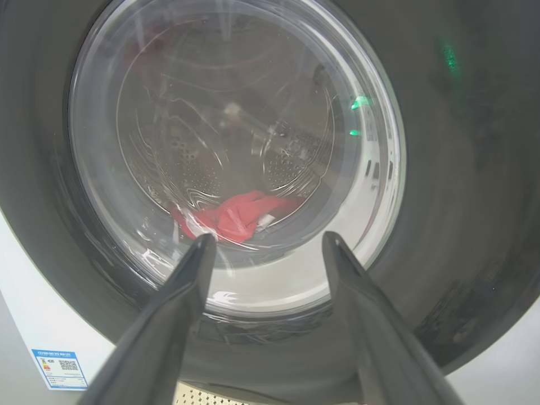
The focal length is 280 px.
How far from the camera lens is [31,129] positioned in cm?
24.4

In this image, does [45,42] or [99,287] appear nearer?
[45,42]

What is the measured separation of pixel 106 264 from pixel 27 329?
0.21m

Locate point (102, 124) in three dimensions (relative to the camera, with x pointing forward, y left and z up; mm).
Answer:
(288, 181, 84)

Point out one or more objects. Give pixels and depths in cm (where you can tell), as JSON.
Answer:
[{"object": "small blue label", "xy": [58, 366], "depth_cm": 42.3}, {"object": "door", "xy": [471, 168]}, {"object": "soft bright red clothes", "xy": [237, 214]}]

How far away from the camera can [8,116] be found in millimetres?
227

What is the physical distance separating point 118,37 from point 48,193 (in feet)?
0.56

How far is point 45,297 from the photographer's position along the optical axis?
359mm

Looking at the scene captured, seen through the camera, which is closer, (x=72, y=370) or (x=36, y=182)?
(x=36, y=182)

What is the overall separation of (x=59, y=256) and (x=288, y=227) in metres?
0.27

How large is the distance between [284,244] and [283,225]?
0.03 m

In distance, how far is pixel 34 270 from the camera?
33.7 centimetres

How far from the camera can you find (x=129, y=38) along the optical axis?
253 millimetres

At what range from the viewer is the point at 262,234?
0.38m

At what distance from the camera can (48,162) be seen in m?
0.27

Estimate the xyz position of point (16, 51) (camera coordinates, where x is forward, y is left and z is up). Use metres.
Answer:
(0.209, 0.210, 0.125)

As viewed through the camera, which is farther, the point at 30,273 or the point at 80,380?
the point at 80,380

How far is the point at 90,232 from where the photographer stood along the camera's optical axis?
0.31m
